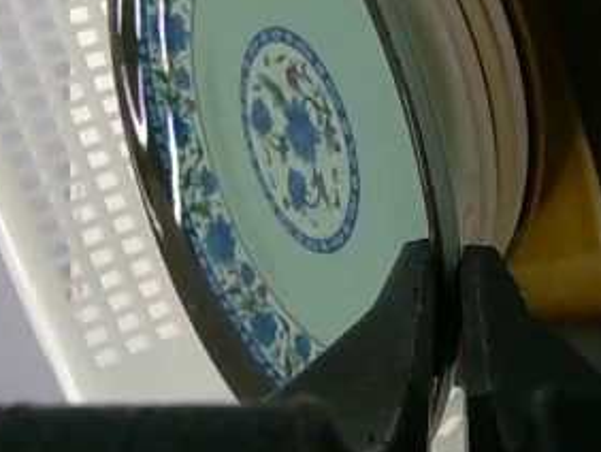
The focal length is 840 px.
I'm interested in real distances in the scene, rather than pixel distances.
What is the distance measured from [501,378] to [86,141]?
321 millimetres

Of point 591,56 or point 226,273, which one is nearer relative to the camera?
point 591,56

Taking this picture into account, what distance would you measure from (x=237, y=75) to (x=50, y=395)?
666 millimetres

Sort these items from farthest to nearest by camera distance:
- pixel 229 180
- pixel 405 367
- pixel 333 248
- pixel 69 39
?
pixel 69 39, pixel 229 180, pixel 333 248, pixel 405 367

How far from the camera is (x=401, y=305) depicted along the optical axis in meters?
0.114

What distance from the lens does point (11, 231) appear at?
0.378 m

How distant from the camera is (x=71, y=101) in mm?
379

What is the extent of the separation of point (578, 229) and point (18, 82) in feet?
0.840

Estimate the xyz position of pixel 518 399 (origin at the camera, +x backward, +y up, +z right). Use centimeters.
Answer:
(-8.1, -1.7, 2.1)

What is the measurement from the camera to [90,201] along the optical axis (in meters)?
0.385

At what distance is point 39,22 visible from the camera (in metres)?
0.370

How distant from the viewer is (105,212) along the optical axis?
0.387 meters

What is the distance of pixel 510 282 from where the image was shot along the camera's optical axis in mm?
124

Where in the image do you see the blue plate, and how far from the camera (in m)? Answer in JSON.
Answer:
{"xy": [286, 137], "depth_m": 0.191}

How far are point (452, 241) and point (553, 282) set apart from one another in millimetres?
95

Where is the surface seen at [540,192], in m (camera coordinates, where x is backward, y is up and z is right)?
(-0.210, 0.008, 0.062)

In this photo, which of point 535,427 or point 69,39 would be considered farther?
point 69,39

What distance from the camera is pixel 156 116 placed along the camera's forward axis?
236mm
